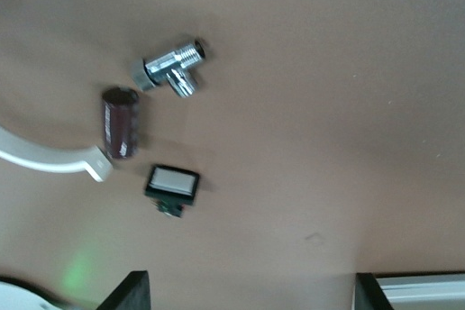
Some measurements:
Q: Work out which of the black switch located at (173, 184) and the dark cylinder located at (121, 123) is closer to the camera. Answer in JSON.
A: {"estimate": "dark cylinder"}
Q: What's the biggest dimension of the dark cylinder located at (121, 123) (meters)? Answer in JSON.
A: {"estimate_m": 0.064}
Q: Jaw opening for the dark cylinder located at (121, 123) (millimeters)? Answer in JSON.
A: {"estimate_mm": 27}
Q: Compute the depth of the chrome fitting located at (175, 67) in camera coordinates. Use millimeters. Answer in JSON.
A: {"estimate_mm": 265}
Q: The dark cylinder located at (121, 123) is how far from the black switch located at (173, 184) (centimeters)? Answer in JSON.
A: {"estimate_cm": 8.1}
